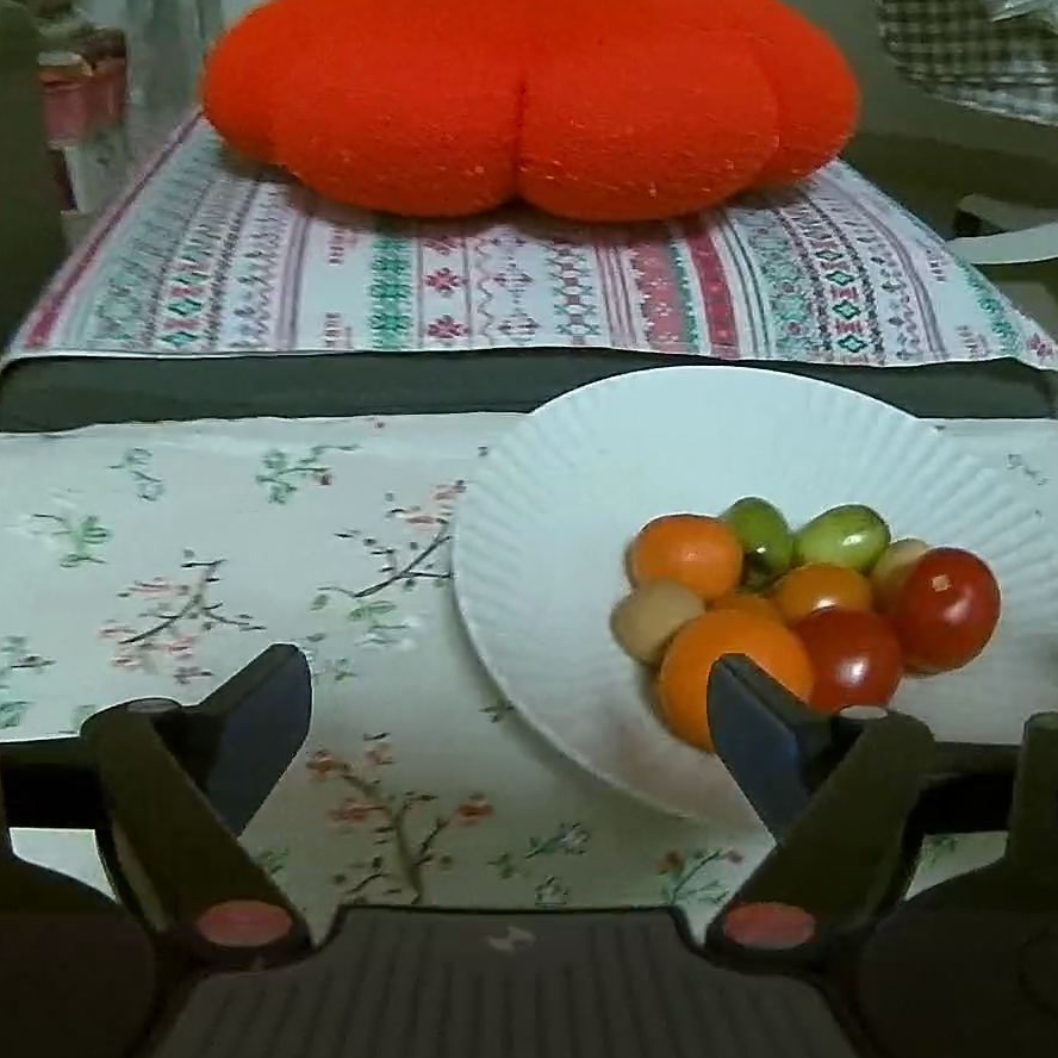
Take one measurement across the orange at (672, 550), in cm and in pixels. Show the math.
Real span: about 3.7 cm
Endpoints: (632, 542), (742, 565)
Apparent span = sqrt((742 - 632)^2 + (565 - 542)^2) = 112 px
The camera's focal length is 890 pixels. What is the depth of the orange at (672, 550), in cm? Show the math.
Depth = focal length * real span / apparent span = 890 * 3.7 / 112 = 29.4 cm
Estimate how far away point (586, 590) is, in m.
0.29
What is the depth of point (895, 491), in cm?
32.6
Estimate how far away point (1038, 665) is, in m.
0.24
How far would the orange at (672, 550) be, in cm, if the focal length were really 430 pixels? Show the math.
Depth = focal length * real span / apparent span = 430 * 3.7 / 112 = 14.2 cm
